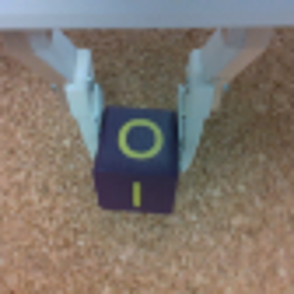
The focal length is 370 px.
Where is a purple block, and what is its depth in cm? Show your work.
Location: (138, 162)
Edge pixels: (96, 159), (176, 159)
Size in pixels = 176 − 96 = 80 px
Physical size ≈ 3.5 cm
Depth = focal length × physical size ÷ size in pixels = 370 × 3.5 ÷ 80 = 16.2 cm
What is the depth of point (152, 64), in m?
0.217
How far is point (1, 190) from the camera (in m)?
0.195
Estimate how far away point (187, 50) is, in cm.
22.0
